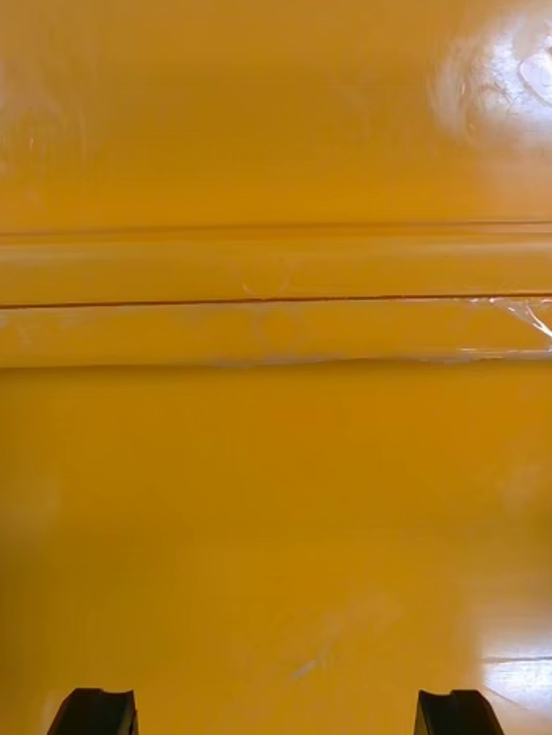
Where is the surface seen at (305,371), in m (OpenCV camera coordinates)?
(0.011, 0.002, 0.227)

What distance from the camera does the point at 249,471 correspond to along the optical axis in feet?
0.766

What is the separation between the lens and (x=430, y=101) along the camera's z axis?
0.692 feet

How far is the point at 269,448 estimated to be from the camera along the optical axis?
0.232 meters

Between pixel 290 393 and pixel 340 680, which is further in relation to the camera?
pixel 340 680

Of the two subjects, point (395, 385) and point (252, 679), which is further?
point (252, 679)

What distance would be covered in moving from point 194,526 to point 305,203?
4.99 inches

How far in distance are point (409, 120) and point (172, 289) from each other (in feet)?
0.356

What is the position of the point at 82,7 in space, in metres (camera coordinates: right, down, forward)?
(-0.062, -0.115, 0.205)

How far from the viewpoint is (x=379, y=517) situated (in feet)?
0.778

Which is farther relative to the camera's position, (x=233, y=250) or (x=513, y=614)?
(x=513, y=614)

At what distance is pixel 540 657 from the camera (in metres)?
0.249

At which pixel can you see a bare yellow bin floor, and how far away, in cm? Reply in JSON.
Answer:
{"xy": [293, 567], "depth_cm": 24.1}

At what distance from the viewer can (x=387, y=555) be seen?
0.240m

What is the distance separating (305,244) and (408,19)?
0.101 metres

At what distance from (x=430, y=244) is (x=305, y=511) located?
120mm

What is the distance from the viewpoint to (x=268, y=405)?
0.229 m

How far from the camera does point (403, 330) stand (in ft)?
0.528
